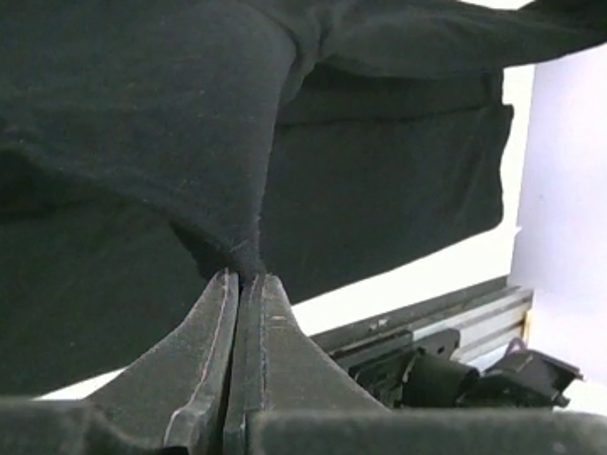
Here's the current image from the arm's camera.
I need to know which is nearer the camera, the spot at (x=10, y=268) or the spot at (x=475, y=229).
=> the spot at (x=10, y=268)
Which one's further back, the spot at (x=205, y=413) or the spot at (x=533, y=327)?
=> the spot at (x=533, y=327)
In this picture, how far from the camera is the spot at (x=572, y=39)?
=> roughly 21.1 inches
